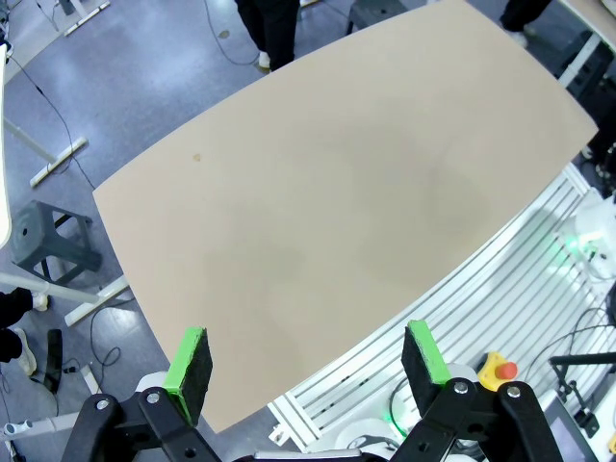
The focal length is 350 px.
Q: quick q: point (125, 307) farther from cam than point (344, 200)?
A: yes
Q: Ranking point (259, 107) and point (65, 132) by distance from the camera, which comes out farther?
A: point (65, 132)
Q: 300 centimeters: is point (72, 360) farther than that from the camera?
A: no
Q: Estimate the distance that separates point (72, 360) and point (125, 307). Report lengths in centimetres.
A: 45.6 centimeters
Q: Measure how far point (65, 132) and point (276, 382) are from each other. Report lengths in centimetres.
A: 223.6 centimeters
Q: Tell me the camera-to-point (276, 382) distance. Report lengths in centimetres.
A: 58.2 centimeters
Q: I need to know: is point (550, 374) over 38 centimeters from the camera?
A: yes
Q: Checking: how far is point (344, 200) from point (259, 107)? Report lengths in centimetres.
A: 29.5 centimeters
